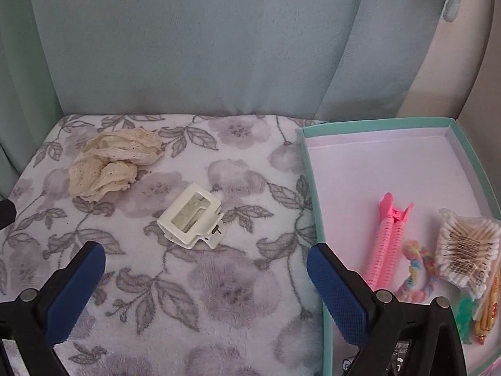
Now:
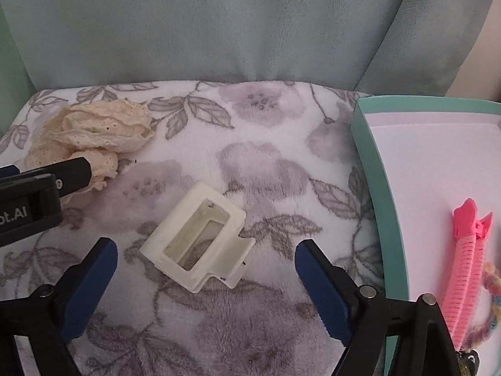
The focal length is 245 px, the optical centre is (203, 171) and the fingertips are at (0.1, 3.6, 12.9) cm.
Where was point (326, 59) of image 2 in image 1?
[288, 97]
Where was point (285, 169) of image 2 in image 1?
[251, 177]
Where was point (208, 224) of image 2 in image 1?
[198, 211]
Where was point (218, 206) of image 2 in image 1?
[204, 198]
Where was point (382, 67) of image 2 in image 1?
[333, 100]
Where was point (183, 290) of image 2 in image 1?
[182, 250]
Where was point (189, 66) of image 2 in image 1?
[187, 103]
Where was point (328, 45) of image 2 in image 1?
[288, 87]
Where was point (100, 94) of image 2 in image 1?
[121, 122]
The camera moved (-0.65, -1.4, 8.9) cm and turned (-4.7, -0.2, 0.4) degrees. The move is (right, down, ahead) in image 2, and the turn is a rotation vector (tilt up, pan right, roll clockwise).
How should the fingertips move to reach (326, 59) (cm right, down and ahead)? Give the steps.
Match in image 1: (288, 97)
Lens distortion: too large to triangulate
Depth by eye ≈ 18.5 cm
Right of the camera ≈ 11.1 cm
Down from the camera ≈ -10.2 cm
Offset = (right, down, depth) − fingertips = (11.1, -10.2, 18.5) − (0.1, 3.6, 12.9) = (11.0, -13.8, 5.6) cm
Between the fingers? no
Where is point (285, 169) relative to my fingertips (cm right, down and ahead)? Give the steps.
Match in image 1: (251, 177)
Lens distortion: too large to triangulate
Depth by eye ≈ 16.6 cm
Right of the camera ≈ 5.7 cm
Down from the camera ≈ -0.2 cm
Offset = (right, down, depth) − fingertips = (5.7, -0.2, 16.6) − (0.1, 3.6, 12.9) = (5.6, -3.8, 3.7) cm
Between the fingers? no
